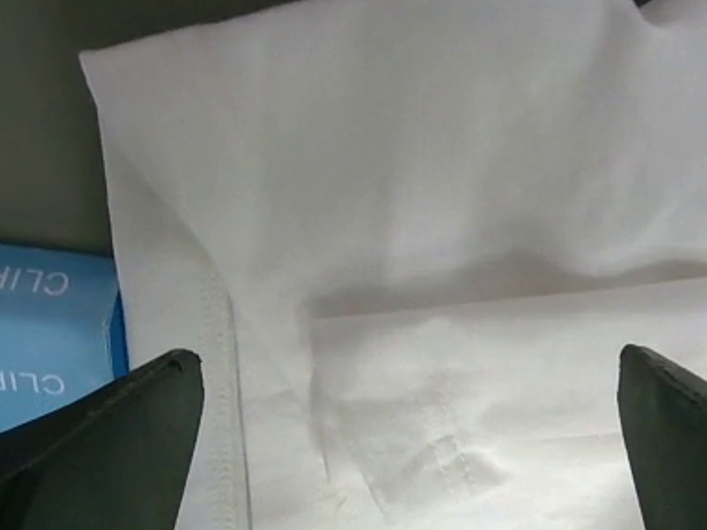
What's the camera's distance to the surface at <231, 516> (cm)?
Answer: 21.5
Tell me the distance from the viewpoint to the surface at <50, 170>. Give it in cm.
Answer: 17.2
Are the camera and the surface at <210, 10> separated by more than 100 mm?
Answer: Yes
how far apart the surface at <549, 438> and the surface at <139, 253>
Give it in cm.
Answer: 11.7
